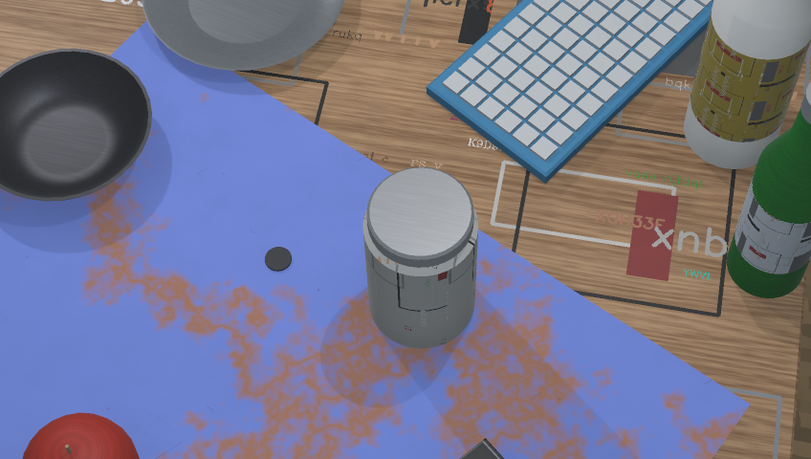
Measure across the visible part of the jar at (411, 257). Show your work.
Actual size ~ 7.8 cm
Edges: (365, 257), (476, 257)
Size in the image = 476 - 365 = 111 px
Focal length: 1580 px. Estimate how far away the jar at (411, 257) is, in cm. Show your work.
Depth = focal length * actual size / size in the image = 1580 * 7.8 / 111 = 111.0 cm
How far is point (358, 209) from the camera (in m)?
1.261
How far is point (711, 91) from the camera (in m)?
1.207
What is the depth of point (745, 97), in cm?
118.7
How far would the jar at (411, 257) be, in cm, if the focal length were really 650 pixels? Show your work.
Depth = focal length * actual size / size in the image = 650 * 7.8 / 111 = 45.7 cm
